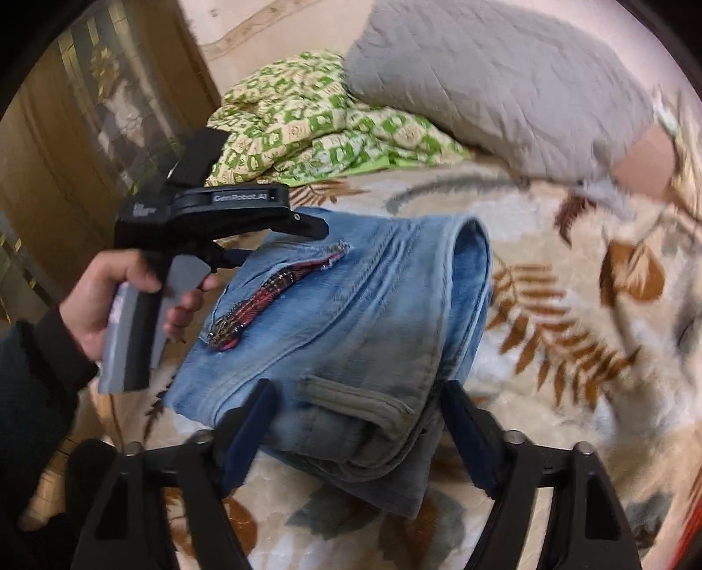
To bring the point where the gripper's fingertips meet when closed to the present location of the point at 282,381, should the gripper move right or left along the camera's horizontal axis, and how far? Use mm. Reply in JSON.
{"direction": "left", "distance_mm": 37}

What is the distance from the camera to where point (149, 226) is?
126 millimetres

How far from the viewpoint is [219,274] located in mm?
316

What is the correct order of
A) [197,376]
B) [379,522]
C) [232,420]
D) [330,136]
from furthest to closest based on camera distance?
1. [330,136]
2. [197,376]
3. [379,522]
4. [232,420]

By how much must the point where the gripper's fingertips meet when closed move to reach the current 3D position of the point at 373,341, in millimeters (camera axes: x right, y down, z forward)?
(8, -21, 2)

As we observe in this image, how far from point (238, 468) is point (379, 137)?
19.69 inches

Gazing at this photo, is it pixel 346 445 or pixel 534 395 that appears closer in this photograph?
pixel 346 445

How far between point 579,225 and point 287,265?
33.4cm

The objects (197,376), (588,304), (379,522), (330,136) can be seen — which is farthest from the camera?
(330,136)

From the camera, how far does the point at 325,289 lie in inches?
6.80

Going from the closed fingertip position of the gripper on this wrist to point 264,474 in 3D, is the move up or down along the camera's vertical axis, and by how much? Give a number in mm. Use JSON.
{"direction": "down", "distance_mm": 82}

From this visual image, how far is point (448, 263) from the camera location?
0.139 metres

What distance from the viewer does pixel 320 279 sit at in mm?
182

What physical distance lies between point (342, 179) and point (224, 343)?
34.6 cm

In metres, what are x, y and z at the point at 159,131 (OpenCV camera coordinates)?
(-0.777, -0.707, 0.677)

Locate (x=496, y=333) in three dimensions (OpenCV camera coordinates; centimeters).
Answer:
(11.1, 1.8, 19.2)

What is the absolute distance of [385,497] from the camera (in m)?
0.112

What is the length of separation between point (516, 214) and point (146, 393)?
1.573 feet

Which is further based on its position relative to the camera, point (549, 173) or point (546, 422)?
point (549, 173)

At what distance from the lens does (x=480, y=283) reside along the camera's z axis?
0.161 metres

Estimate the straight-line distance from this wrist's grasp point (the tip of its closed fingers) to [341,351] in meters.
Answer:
0.018

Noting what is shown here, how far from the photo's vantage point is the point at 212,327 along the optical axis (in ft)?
0.558

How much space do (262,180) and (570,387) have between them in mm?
579

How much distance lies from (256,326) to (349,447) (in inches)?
3.99

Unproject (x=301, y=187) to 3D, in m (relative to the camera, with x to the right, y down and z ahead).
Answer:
(-0.090, -0.202, 0.411)

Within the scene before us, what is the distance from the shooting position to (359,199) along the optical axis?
0.356 m

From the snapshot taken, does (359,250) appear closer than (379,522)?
No
